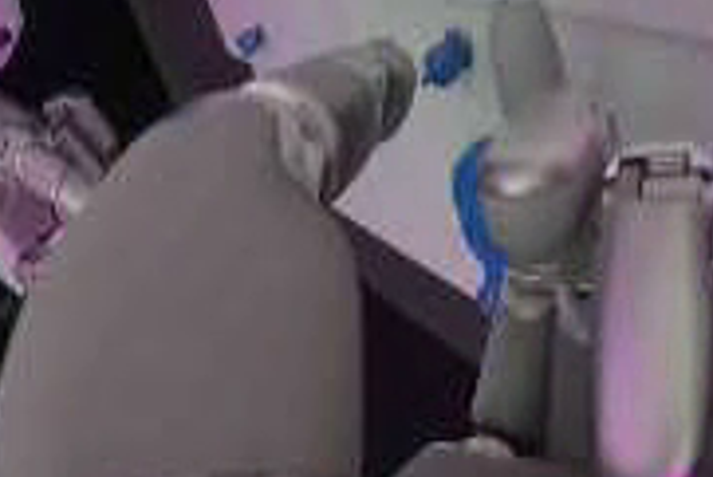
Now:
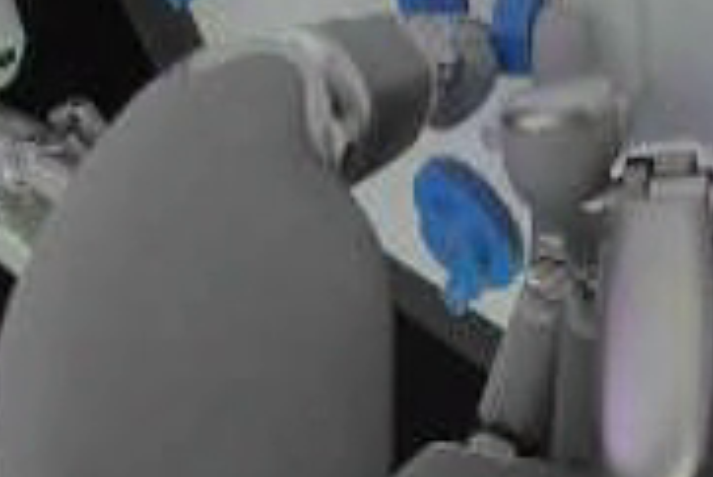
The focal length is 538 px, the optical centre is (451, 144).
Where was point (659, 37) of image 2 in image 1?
out of view
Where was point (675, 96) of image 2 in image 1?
out of view
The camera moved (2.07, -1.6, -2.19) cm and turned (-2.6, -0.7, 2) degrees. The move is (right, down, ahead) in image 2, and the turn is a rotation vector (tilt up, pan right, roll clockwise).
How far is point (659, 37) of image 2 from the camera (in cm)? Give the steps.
Same point in image 1: out of view, so can't triangulate
Depth by eye: about 13.2 cm
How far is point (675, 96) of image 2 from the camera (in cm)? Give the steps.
Same point in image 1: out of view, so can't triangulate
Depth by eye: about 13.8 cm
